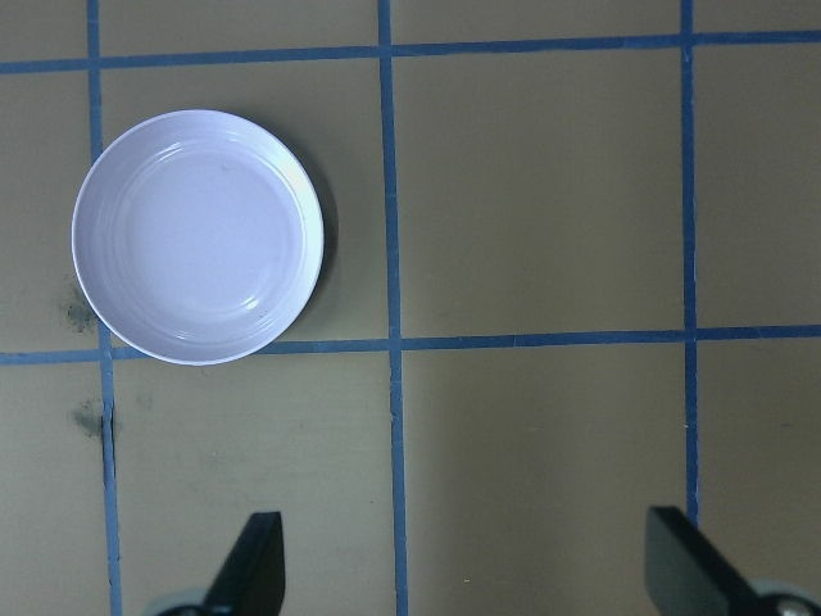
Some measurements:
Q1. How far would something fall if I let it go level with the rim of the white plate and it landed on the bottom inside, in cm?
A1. 2.3

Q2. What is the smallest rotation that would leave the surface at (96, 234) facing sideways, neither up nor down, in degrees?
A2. 53

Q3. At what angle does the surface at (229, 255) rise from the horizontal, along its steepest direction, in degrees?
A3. 1

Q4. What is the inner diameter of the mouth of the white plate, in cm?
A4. 18.7

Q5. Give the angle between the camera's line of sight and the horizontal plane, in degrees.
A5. 88

